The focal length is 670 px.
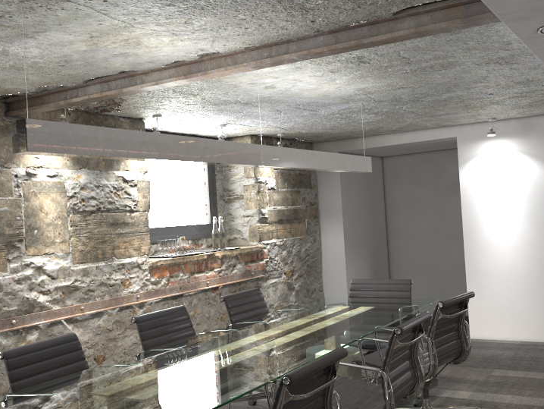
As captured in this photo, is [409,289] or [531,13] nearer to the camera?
[531,13]

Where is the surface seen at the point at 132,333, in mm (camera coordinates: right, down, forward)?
(-1012, 938, 4838)

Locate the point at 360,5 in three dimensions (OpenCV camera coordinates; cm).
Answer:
(34, -77, 262)

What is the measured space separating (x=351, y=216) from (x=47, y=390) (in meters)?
5.45

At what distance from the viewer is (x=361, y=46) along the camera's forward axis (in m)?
2.91

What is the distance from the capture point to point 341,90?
14.6 ft

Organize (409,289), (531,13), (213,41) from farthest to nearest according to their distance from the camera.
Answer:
(409,289) → (213,41) → (531,13)

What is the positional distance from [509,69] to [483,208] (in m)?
2.88

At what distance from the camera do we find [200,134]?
20.6 ft

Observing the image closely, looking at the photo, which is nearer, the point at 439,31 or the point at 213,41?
the point at 439,31

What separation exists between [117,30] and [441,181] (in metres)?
6.30

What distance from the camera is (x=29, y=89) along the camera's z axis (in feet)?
12.2

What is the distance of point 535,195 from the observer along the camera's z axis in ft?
21.6

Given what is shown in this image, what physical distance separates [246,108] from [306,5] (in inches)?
92.6

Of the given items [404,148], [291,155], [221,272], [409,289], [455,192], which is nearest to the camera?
[291,155]

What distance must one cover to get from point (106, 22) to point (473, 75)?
253cm

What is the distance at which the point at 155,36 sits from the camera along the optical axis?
282 cm

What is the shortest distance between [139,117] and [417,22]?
2700mm

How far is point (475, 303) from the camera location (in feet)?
22.5

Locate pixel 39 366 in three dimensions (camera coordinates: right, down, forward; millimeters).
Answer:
(-1067, 746, 3027)

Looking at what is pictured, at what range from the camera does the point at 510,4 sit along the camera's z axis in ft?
7.49

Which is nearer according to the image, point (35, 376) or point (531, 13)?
point (531, 13)

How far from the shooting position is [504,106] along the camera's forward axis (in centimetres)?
577
